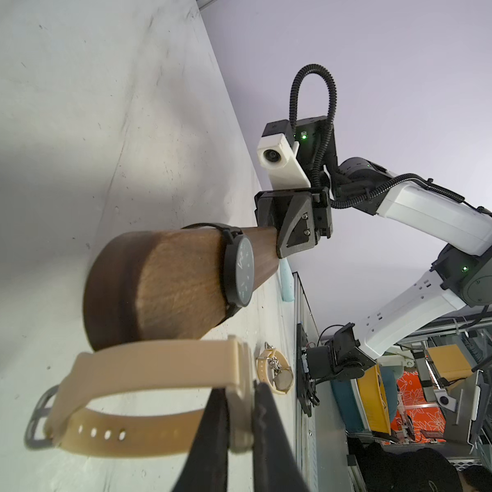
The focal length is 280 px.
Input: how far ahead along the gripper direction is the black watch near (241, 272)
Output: Depth-wise, along the approach, the black watch near (241, 272) lies in front of the fingers by 0.082 metres.
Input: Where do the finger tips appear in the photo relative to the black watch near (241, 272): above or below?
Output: In the photo, the finger tips are below the black watch near (241, 272).
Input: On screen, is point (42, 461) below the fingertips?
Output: Yes.
